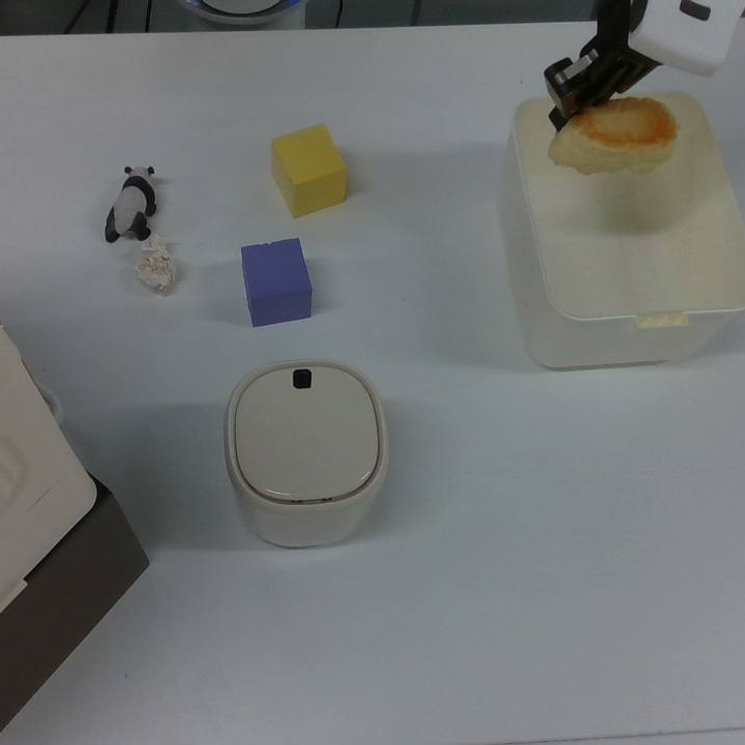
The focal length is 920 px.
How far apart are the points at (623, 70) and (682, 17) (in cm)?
11.9
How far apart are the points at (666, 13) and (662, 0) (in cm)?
0.9
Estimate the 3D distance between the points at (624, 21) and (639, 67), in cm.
7.1
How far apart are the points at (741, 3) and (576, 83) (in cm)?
14.2
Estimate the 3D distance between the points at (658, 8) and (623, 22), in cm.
7.4
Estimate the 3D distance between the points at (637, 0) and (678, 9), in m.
0.034
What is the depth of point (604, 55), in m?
0.714
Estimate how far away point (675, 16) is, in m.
0.614
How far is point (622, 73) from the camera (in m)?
0.738
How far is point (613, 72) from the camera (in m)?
0.737
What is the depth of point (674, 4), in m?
0.614
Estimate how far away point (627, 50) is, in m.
0.698
